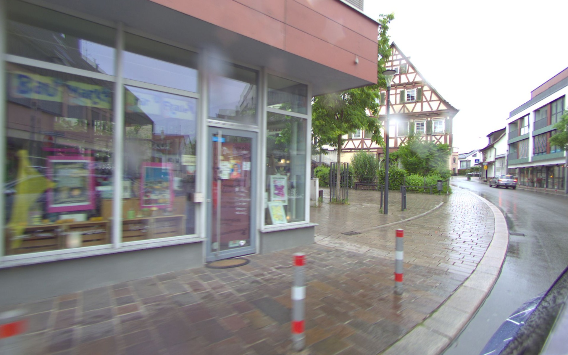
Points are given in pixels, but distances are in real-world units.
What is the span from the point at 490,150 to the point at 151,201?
208ft

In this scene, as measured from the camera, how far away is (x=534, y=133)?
3420 centimetres

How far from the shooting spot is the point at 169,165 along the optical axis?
4.67m

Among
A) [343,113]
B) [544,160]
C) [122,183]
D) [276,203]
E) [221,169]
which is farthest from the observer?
[544,160]

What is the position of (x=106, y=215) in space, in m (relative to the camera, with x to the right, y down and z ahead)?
(-2.46, 0.57, 4.15)

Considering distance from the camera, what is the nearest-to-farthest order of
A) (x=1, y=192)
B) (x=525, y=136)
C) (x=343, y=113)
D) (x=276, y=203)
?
(x=1, y=192) → (x=276, y=203) → (x=343, y=113) → (x=525, y=136)

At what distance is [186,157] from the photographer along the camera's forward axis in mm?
4540

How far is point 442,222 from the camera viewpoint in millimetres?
8912

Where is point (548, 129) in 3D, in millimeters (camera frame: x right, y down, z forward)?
(28201, -4552, 30906)

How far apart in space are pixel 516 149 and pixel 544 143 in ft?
34.6

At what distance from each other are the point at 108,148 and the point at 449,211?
1144 cm

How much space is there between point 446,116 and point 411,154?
18.5 ft

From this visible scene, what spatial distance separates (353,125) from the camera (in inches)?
469

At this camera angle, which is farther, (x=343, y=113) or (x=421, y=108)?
(x=421, y=108)

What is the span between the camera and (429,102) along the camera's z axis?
26.2m

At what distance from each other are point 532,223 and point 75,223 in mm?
11672

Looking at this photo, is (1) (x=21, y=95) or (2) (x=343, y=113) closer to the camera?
(1) (x=21, y=95)

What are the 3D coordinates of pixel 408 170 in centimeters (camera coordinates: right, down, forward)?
(1055, -28, 2414)

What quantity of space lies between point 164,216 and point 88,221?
0.96m

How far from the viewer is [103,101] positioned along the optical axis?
3816 mm

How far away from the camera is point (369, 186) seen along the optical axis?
25128 mm

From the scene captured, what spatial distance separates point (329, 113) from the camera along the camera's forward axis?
12421mm

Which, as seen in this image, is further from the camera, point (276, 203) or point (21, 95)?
point (276, 203)
